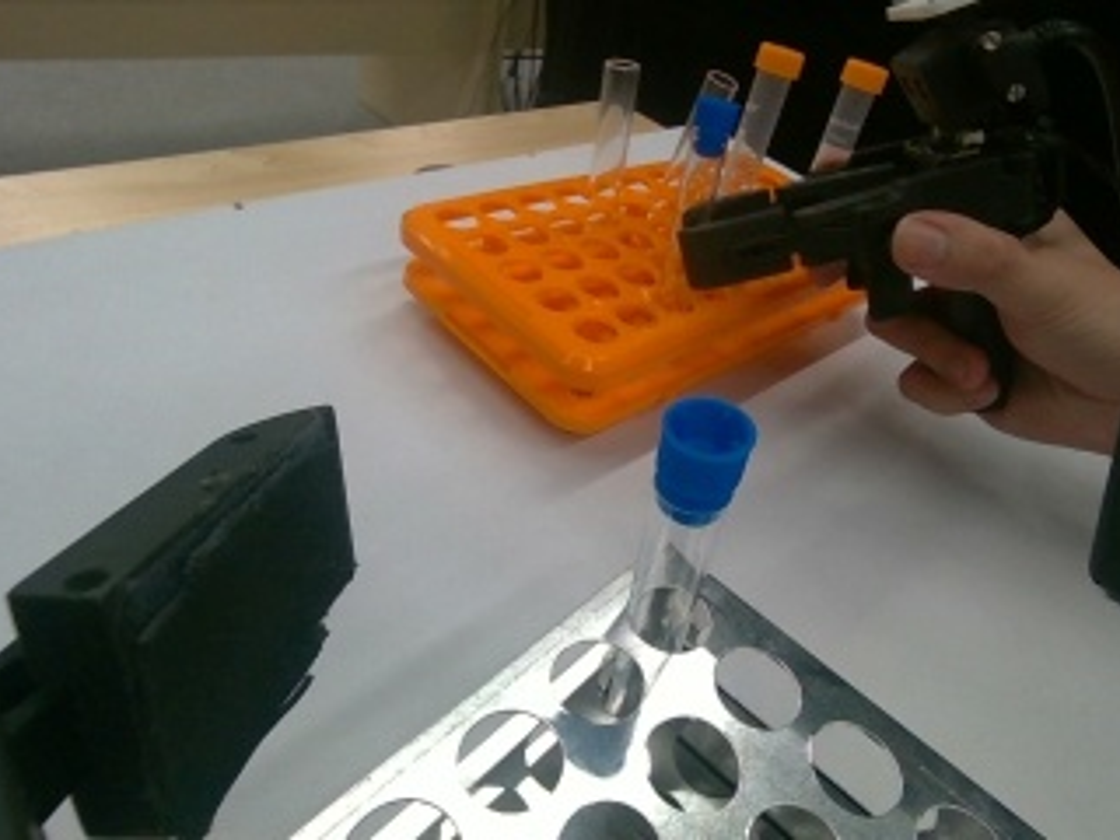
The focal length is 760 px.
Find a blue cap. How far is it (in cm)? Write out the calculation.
Position in the image: (708, 432)
Endpoints: (695, 524), (713, 400)
Span in pixels = √((713 − 695)² + (524 − 400)²) = 125 px
True span ≈ 2.3 cm
Distance = focal length × true span ÷ span in pixels = 760 × 2.3 ÷ 125 = 14.0 cm
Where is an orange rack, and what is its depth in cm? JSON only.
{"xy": [544, 267], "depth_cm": 31.4}
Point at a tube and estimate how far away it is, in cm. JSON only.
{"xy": [866, 78], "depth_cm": 36.5}
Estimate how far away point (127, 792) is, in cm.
6.0
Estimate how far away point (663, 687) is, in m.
0.151
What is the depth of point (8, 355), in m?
0.274
